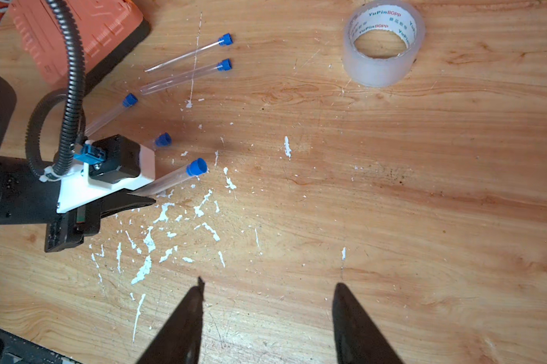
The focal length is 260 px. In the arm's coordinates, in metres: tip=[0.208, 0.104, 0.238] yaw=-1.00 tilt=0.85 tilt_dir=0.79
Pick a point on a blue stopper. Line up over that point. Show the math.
Blue stopper: at (197, 169)
Going straight down, the gripper lands at: (316, 270)
Offset right in the picture ≈ -0.118 m
Offset up in the picture ≈ 0.096 m
Picture right, in the arm's axes = (cos(yaw), sin(yaw)) = (cos(-1.00), sin(-1.00)) = (0.540, -0.841)
Picture up, in the arm's axes = (-sin(yaw), cos(yaw)) = (0.841, 0.540)
Move = offset right × picture right + offset up × picture up = -0.118 × (0.540, -0.841) + 0.096 × (0.841, 0.540) = (0.017, 0.151) m
Target = tip + move = (0.208, 0.104) + (0.017, 0.151) = (0.225, 0.255) m
Distance to move = √(0.017² + 0.151²) = 0.152 m
Already lined up (within 0.02 m)? 0.152 ≥ 0.02, so no
